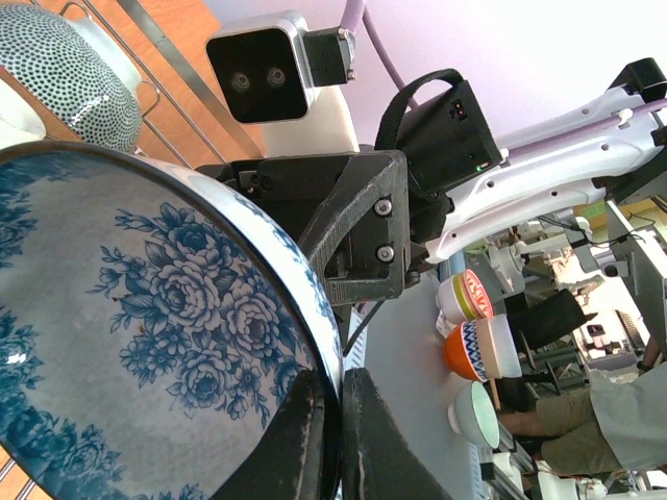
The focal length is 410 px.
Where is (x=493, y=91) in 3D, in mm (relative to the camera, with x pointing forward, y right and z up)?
(687, 277, 264)

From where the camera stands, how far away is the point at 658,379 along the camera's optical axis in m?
1.939

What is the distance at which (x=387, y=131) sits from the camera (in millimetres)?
262

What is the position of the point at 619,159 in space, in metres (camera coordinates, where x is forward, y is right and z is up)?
(0.325, 0.233, 0.070)

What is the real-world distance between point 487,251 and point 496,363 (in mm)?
790

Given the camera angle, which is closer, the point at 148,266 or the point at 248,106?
the point at 148,266

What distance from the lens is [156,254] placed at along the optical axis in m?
0.129

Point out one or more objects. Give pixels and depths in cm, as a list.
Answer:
- dotted bowl [63, 73]: 23.0 cm

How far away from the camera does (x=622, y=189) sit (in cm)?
37.1

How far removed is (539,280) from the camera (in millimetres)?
3343

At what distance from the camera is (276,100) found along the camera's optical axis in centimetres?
19.0

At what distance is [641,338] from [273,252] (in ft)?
12.493

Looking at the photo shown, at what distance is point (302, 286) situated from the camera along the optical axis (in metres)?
0.087

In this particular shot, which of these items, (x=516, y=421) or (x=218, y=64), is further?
(x=516, y=421)

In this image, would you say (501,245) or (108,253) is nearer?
(108,253)

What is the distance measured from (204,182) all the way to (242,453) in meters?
0.090

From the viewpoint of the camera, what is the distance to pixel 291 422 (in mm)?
67

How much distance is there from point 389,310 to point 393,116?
478 millimetres
